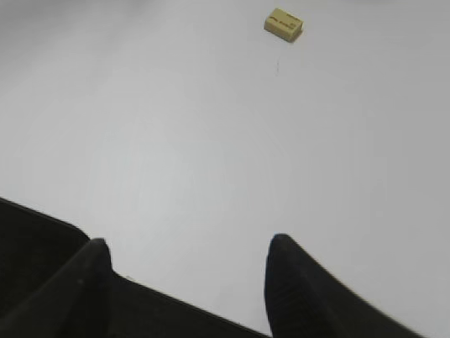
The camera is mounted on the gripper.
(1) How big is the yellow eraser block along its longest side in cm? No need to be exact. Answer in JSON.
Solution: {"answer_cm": 3}
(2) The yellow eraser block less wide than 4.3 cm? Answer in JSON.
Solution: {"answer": true}
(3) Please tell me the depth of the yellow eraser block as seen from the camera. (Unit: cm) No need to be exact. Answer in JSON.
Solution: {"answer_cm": 40}
